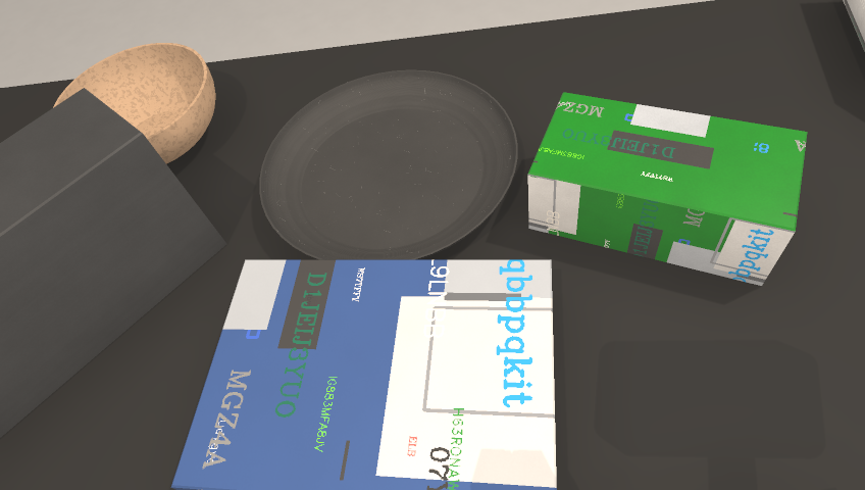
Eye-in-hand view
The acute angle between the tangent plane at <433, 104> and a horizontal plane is 24 degrees.
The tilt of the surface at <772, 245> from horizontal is 90 degrees.
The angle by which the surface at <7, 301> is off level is 90 degrees.
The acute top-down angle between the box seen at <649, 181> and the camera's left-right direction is 23 degrees.
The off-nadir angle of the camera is 36 degrees.
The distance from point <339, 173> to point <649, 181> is 19 cm.
